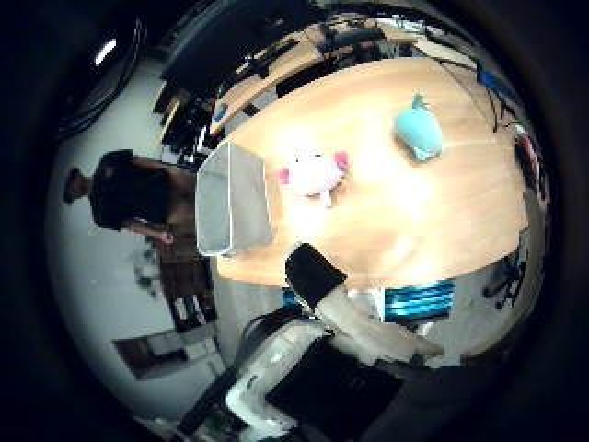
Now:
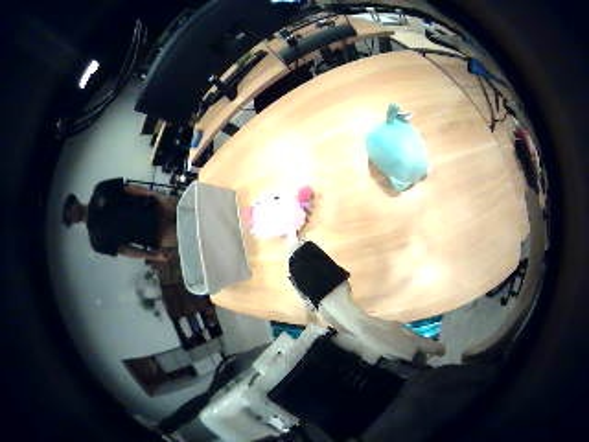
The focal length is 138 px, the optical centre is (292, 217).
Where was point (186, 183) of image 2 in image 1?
[195, 163]
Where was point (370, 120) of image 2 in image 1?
[396, 108]
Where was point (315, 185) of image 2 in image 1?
[349, 151]
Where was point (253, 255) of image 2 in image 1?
[277, 218]
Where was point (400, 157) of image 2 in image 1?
[423, 133]
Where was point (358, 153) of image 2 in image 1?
[385, 132]
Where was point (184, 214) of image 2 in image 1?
[206, 178]
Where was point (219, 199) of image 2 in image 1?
[249, 161]
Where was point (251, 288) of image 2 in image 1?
[271, 254]
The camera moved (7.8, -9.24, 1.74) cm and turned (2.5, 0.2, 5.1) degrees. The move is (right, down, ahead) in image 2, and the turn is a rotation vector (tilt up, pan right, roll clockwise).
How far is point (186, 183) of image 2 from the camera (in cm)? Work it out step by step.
In image 1: (195, 163)
Lens distortion: too large to triangulate
Estimated depth ≈ 207.6 cm
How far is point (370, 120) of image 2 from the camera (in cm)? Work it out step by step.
In image 1: (396, 108)
Lens distortion: too large to triangulate
Estimated depth ≈ 26.2 cm
